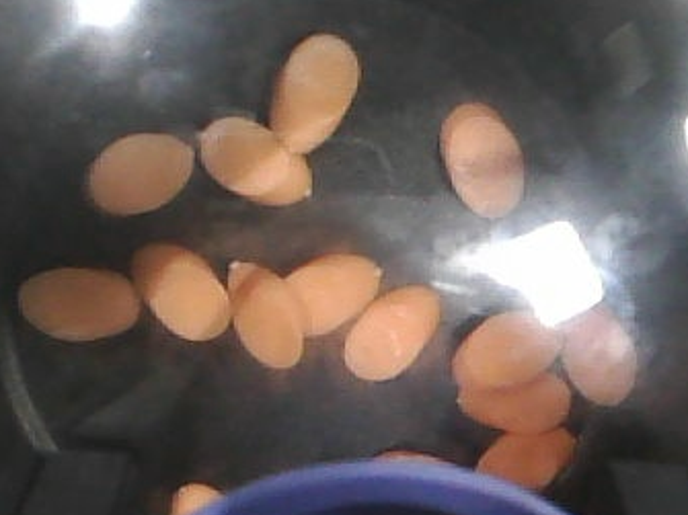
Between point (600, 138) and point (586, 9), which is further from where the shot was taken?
point (600, 138)
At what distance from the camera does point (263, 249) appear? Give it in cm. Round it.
approx. 23 cm
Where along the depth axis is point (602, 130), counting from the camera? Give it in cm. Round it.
approx. 22 cm
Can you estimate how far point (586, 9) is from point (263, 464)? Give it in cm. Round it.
approx. 13 cm
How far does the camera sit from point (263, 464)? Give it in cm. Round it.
approx. 24 cm
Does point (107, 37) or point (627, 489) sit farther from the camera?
point (107, 37)
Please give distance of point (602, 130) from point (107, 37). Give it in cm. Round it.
approx. 11 cm
